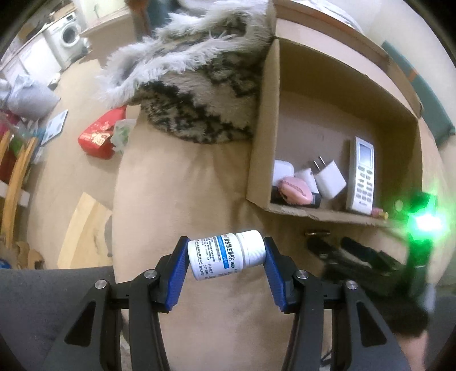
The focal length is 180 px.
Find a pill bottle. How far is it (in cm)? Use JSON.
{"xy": [230, 252], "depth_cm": 9.1}
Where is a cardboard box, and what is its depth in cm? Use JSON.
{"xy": [325, 94], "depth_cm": 20.4}
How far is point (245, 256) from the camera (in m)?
0.092
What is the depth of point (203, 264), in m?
0.088
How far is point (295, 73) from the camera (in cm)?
17.6
